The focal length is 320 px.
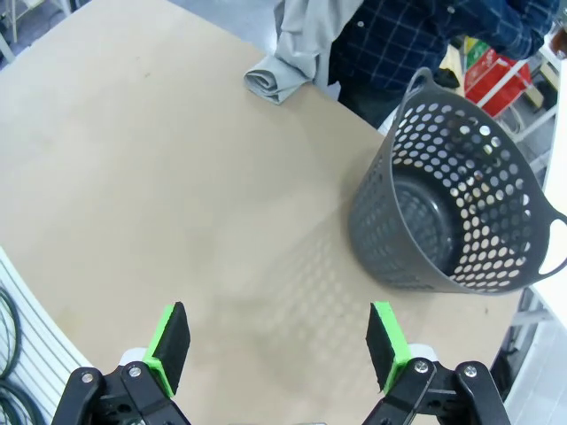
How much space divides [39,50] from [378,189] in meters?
0.771

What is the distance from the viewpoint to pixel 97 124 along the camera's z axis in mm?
471

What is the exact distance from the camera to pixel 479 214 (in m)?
0.433

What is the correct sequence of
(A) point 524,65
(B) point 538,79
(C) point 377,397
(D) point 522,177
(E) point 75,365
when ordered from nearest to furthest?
(D) point 522,177, (C) point 377,397, (E) point 75,365, (A) point 524,65, (B) point 538,79

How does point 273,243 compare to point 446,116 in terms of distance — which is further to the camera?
point 273,243

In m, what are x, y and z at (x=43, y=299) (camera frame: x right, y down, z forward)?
(-0.361, 0.114, 0.381)

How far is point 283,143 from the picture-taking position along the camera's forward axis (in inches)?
19.84

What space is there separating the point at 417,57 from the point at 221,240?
1.562 ft

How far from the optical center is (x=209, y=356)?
401 millimetres

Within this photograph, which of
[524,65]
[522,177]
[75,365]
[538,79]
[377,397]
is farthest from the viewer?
[538,79]

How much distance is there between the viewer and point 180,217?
17.66 inches

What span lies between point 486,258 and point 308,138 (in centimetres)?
33.4

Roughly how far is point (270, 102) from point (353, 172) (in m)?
0.185

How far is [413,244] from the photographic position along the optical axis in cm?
27.9

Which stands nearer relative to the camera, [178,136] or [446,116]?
[446,116]

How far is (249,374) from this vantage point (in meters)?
0.401

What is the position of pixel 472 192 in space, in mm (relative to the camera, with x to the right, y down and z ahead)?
(290, -48, 436)

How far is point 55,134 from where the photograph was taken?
1.494ft

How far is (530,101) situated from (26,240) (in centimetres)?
313.8

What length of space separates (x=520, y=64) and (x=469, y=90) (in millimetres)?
457

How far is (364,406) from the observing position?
1.335ft

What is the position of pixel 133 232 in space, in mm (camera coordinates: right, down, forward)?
(-217, 12, 432)

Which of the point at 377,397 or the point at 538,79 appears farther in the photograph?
the point at 538,79
